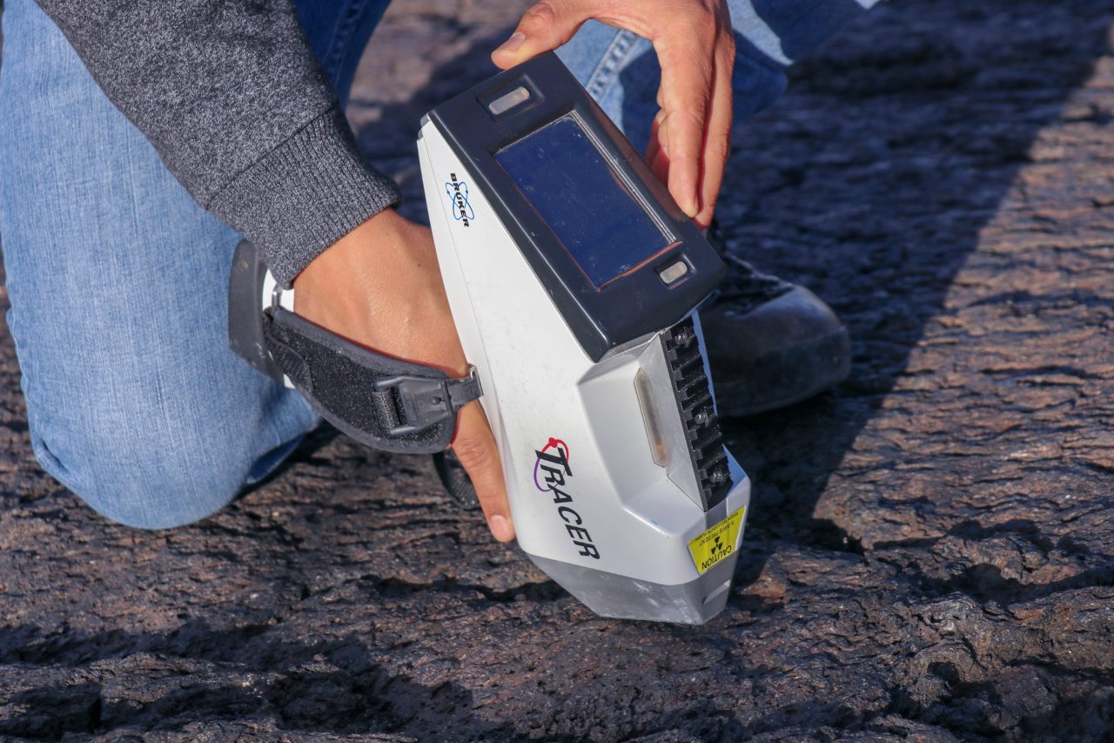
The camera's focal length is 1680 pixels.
Where along the depth axis is pixel (797, 253), counting from the camera?
[1] 53.8 inches
[2] 32.1 inches
[3] 19.1 inches
1
Where along the depth axis is pixel (695, 442), counting from the camera?
[1] 68.8 inches
[2] 281.1 inches
[3] 139.1 inches
[4] 34.1 inches
4
Where along the depth axis is the ribbed cuff, counting from the camera?
[1] 35.8 inches
[2] 71.3 inches
1
Where along the depth axis is the black hand strap seen at (368, 388), counting from the camera?
[1] 19.9 inches
[2] 36.6 inches
2
Where along the depth axis is the handheld xrf analyzer, counting from the camera?
[1] 9.2 inches
[2] 33.2 inches
[3] 14.1 inches
[4] 21.6 inches
2
